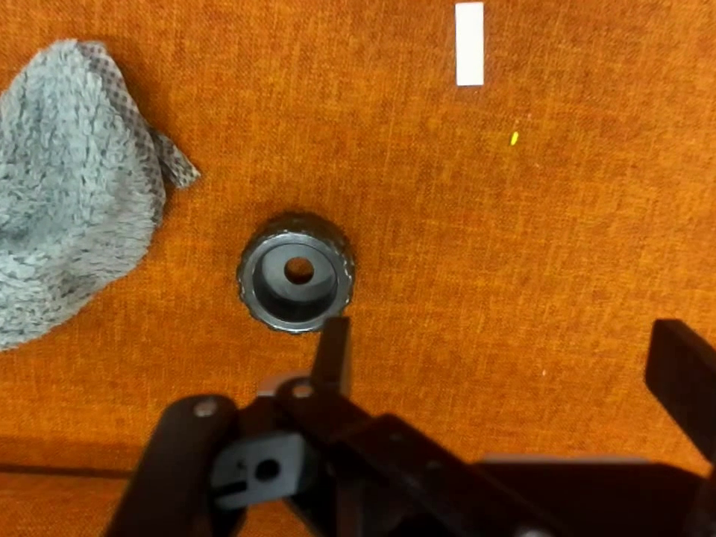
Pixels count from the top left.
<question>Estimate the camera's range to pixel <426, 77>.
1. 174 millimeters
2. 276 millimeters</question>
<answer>2</answer>
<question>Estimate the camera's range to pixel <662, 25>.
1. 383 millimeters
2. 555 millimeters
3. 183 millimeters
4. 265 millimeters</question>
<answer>4</answer>
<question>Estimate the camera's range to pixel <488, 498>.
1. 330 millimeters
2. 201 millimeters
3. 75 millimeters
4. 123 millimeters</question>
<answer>3</answer>
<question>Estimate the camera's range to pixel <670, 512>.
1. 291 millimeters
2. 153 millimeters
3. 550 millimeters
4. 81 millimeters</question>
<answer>4</answer>
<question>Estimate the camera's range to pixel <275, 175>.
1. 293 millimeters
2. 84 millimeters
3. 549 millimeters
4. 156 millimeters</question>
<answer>1</answer>
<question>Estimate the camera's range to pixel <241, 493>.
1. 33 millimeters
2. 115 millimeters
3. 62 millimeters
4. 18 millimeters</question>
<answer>2</answer>
